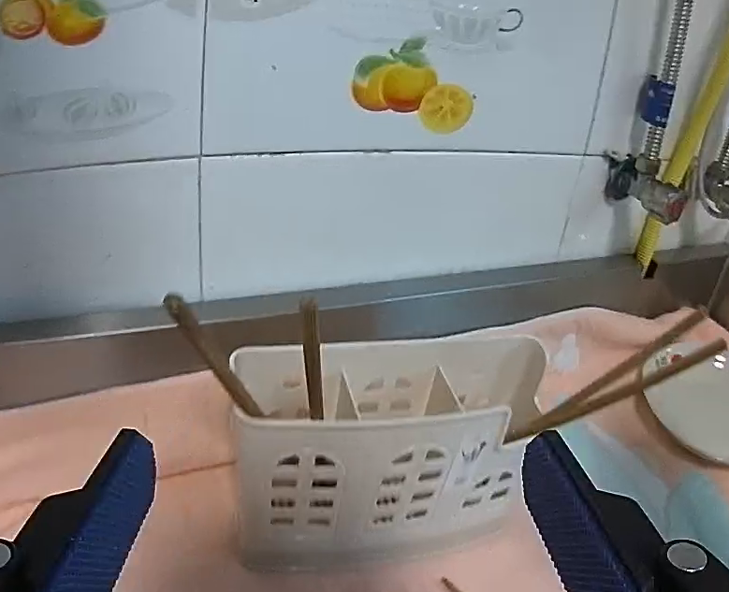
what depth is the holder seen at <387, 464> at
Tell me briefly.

The depth is 30.5 centimetres.

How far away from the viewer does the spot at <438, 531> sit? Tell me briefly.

Around 36.0 centimetres.

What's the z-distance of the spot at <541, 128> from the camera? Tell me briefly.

About 44.4 centimetres from the camera.

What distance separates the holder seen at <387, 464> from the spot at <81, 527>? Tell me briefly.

Around 23.8 centimetres.

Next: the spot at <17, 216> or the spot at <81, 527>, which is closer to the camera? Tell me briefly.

The spot at <81, 527> is closest.

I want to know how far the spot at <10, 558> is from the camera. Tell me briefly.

Looks like 7.0 centimetres.

